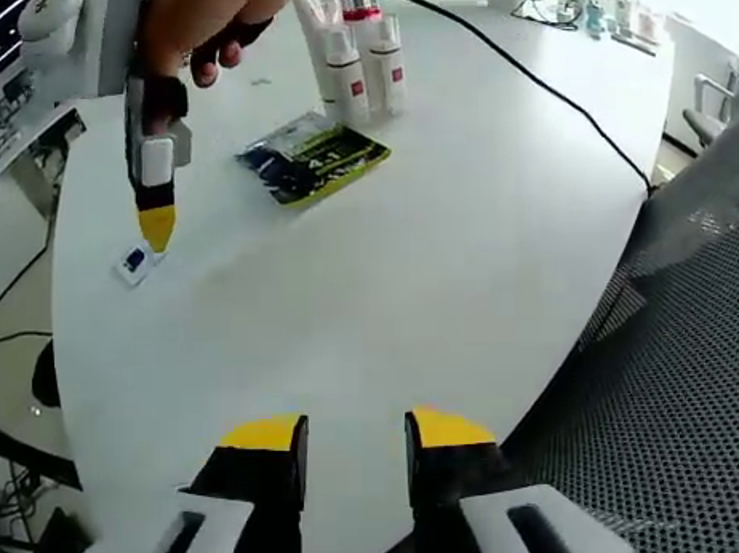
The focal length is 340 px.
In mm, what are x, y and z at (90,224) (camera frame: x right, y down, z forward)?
(-374, -65, 335)

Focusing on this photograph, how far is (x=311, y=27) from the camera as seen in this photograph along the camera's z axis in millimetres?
264

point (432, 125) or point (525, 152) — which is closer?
point (525, 152)

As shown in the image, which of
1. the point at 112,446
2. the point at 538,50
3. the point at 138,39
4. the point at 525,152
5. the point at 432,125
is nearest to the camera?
the point at 138,39

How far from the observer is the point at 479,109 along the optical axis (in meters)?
0.353

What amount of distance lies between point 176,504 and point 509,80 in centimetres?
54.6

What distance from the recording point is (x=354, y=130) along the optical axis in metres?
0.345

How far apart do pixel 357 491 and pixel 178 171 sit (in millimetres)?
401

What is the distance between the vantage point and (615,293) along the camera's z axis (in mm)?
195

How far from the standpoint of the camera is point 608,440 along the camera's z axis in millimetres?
138

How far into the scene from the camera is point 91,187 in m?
0.404

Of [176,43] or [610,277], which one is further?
[610,277]

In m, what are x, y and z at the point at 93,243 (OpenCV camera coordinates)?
(-0.332, -0.035, 0.306)

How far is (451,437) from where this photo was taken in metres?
0.082

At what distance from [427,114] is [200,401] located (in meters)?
0.364

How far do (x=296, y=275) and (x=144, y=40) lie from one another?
18.7cm

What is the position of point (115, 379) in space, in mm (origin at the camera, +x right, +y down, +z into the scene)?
(-194, 83, 198)

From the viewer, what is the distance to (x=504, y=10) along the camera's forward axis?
0.793 m

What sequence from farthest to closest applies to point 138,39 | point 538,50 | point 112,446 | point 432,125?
point 538,50 → point 432,125 → point 112,446 → point 138,39

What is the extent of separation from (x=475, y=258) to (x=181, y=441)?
0.757 feet

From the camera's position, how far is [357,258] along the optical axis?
240mm

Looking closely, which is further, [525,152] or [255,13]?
[525,152]

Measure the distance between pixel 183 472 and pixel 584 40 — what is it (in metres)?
1.074
